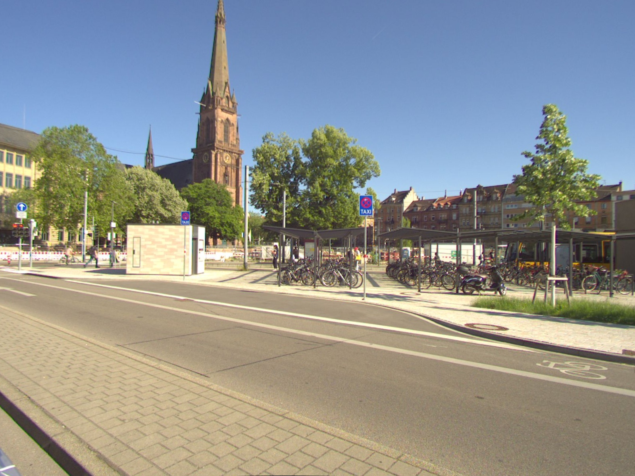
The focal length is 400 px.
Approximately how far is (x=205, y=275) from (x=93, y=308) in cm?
1425

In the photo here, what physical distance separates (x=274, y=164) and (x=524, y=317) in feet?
187

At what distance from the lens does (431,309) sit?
35.2ft

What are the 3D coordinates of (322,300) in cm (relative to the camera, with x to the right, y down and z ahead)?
(14, 188, 1239)

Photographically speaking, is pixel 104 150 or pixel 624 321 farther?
pixel 104 150

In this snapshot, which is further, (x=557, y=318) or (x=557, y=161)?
(x=557, y=161)

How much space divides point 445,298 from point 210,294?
848cm

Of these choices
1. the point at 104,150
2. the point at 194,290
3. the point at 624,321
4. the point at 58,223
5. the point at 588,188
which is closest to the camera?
the point at 624,321

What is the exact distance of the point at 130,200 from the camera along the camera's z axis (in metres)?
64.9

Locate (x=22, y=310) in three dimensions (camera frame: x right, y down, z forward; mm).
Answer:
(-6926, 1656, 8818)

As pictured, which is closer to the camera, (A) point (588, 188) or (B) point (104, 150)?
(A) point (588, 188)

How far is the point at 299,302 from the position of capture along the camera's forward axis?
1165 cm

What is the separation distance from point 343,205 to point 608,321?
161ft

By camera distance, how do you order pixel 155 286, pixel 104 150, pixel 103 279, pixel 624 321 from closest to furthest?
pixel 624 321 < pixel 155 286 < pixel 103 279 < pixel 104 150

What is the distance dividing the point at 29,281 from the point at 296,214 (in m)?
42.8

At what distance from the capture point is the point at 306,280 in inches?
681

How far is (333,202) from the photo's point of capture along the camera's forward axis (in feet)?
225

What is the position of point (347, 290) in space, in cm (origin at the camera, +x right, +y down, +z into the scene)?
(121, 212, 1641)

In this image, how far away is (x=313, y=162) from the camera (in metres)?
62.6

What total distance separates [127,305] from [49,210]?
59.2 metres

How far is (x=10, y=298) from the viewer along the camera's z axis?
36.7 feet

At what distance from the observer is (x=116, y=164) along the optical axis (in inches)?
2532

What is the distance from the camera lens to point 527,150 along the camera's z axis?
12.3 meters
